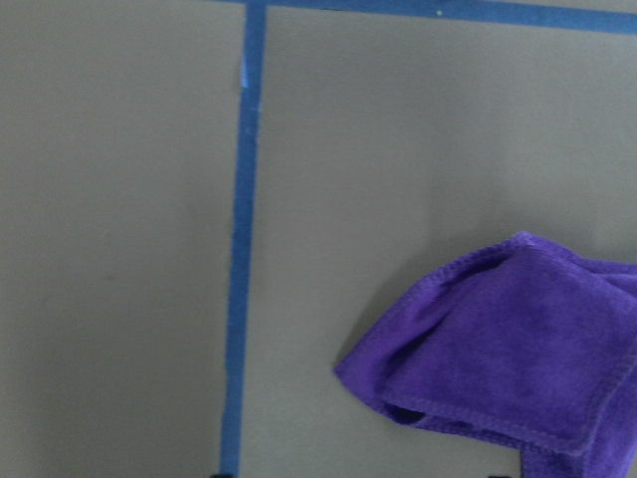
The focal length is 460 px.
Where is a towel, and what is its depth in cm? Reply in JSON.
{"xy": [508, 349], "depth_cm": 20.3}
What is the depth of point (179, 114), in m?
0.220
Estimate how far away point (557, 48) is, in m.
0.226
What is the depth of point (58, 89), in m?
0.217
